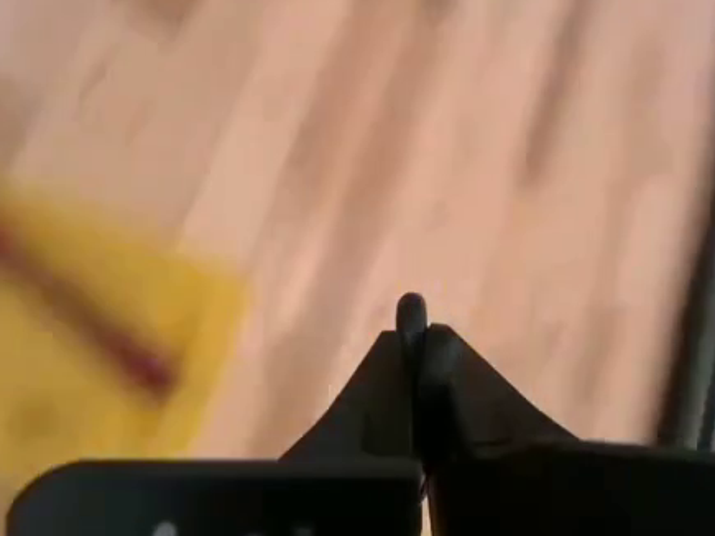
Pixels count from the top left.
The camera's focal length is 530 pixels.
**Between the spot at (x=612, y=186) and the spot at (x=396, y=25), which is further from where the shot was taken?**
spot at (x=612, y=186)

**Find out if the spot at (x=242, y=7) is farther than 40 cm from the camera
True or false?**
false

**How much is the distance from the spot at (x=403, y=163) to the spot at (x=612, y=186) in cm? Digits only.**
20.9

